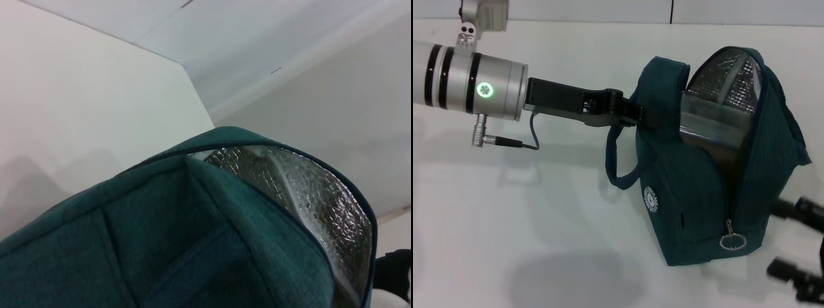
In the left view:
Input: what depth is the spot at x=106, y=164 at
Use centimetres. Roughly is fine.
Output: 43 centimetres or so.
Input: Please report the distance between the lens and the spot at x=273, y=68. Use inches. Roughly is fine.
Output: Maybe 46 inches.
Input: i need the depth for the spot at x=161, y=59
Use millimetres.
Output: Around 726 millimetres.
